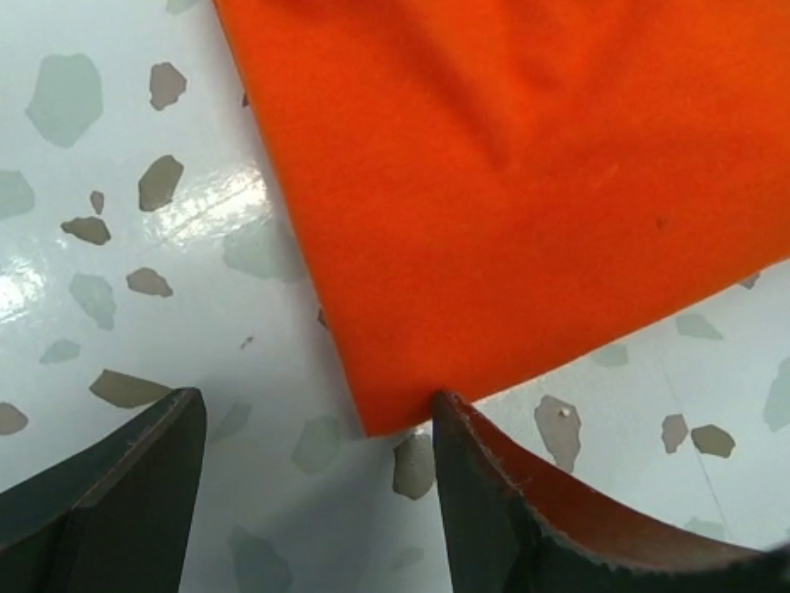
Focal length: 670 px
sideways move needed to align with the orange cloth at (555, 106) (cm)? Number only. Use signs: + is right.

+5.6

For this image, determine the depth of the orange cloth. (Unit: cm) Number only.

15.6

